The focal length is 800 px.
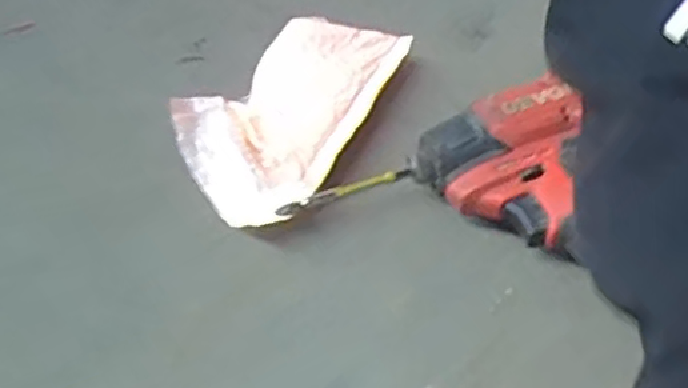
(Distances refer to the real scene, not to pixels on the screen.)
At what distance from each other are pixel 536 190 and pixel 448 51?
18.8cm

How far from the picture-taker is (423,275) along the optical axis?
460 mm

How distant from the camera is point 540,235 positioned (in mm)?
434

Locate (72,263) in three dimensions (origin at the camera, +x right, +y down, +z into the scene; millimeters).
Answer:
(-166, 42, 494)

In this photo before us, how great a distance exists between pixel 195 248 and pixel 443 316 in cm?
16.1

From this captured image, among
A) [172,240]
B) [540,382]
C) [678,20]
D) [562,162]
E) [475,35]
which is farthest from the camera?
[475,35]

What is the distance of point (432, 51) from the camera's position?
59.4 cm

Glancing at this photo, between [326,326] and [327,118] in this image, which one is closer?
[326,326]

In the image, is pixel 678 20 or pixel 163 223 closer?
pixel 678 20

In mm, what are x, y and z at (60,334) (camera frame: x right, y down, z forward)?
(-160, 79, 456)

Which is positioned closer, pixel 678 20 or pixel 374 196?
pixel 678 20

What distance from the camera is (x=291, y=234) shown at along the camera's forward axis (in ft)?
1.593

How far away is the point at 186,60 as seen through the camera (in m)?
0.657

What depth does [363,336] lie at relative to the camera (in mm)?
429

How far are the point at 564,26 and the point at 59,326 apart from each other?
12.82 inches

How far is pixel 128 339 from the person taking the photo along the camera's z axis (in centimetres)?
45.0

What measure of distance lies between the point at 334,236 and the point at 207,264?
78 mm

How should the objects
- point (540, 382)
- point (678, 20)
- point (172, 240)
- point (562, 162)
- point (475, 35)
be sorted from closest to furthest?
point (678, 20) < point (540, 382) < point (562, 162) < point (172, 240) < point (475, 35)

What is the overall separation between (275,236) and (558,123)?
0.588 feet

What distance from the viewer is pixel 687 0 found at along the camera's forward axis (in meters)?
0.234

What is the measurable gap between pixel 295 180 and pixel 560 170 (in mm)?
158

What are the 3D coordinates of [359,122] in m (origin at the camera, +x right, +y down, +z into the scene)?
(0.010, -0.047, 0.526)

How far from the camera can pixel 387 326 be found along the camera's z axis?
43.5 centimetres
